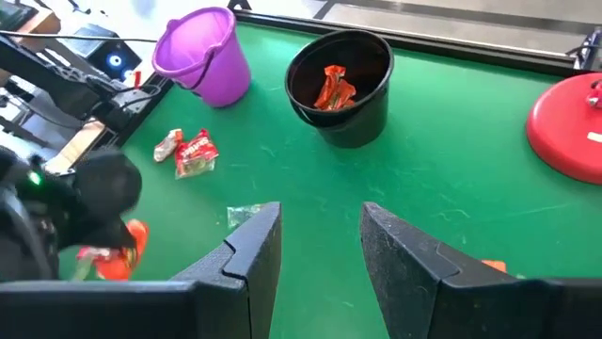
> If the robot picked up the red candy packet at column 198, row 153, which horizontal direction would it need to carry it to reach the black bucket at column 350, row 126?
right
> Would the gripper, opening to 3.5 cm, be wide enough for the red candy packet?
no
